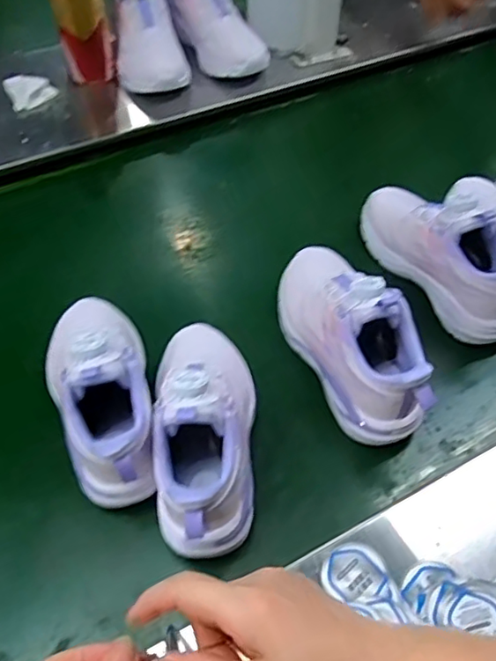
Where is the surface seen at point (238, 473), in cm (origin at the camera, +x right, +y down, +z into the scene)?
(-0.7, 10.8, 43.0)

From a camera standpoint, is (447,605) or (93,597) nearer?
(447,605)

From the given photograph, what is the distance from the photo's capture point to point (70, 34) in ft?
2.496

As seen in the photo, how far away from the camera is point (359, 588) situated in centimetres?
40.5

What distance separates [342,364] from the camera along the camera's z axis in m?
0.489

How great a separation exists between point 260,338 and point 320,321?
0.297 m

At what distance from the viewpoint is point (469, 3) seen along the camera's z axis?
85.4 centimetres

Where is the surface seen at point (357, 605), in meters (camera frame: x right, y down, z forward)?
(0.078, 0.196, 0.397)

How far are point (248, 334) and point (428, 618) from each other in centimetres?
48.6

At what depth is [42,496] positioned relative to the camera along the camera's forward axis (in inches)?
19.46

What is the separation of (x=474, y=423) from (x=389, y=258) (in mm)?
207

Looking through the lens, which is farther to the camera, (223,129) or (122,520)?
(223,129)

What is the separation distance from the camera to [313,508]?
1.567ft

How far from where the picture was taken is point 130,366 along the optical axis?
45.7 cm

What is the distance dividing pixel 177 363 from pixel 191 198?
34.9cm

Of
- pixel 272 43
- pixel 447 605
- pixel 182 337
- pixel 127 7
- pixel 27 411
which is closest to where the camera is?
pixel 447 605

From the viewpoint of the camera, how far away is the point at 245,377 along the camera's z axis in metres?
0.526

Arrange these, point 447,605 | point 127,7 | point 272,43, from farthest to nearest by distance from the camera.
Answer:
point 272,43 > point 127,7 > point 447,605

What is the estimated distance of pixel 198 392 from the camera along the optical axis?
16.87 inches

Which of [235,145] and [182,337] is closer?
[182,337]

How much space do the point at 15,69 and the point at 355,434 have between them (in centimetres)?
65.6

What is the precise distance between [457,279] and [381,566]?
0.278 meters

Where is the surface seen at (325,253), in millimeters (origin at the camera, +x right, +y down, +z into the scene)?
(80, -79, 596)
